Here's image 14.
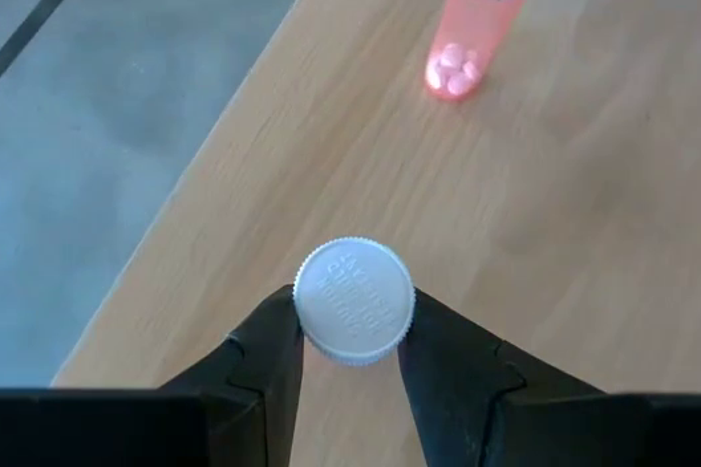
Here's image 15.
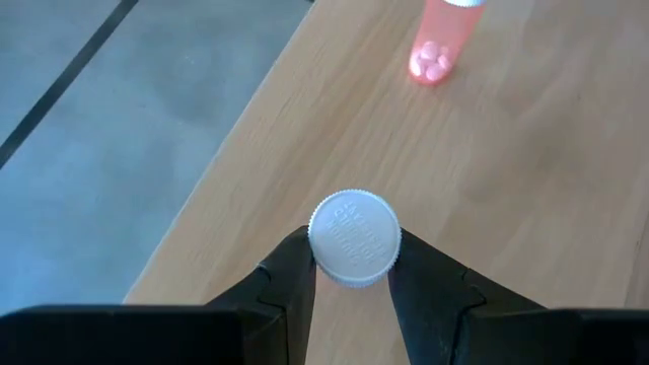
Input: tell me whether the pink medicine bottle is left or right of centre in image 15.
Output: right
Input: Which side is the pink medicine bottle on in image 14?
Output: right
